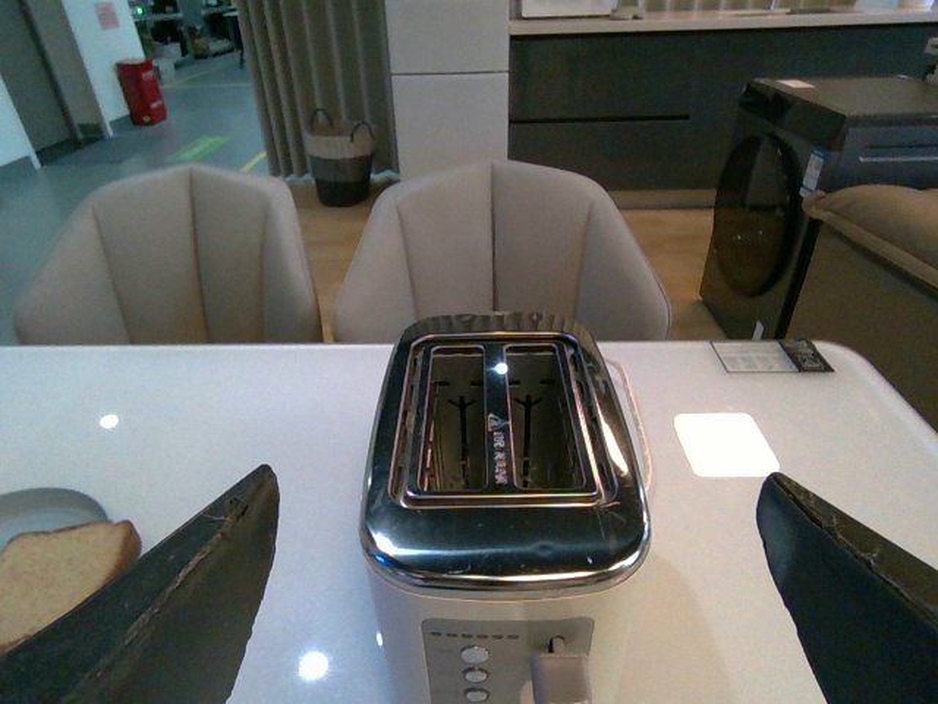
Q: At what distance from the camera does the toaster @ <507, 506> appear?
A: ~29.6 centimetres
